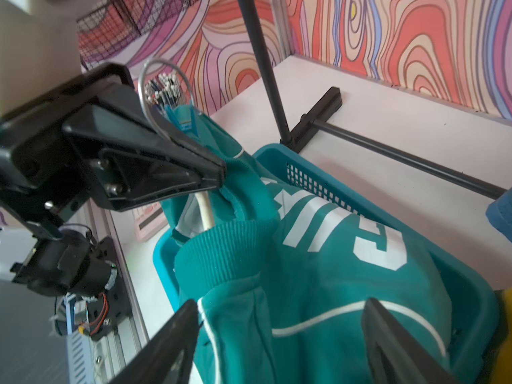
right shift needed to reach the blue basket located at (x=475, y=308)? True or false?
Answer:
True
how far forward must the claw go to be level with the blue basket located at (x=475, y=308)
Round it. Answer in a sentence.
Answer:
Looking down the gripper's axis, the fingertips are behind the blue basket located at (x=475, y=308) by 8 cm.
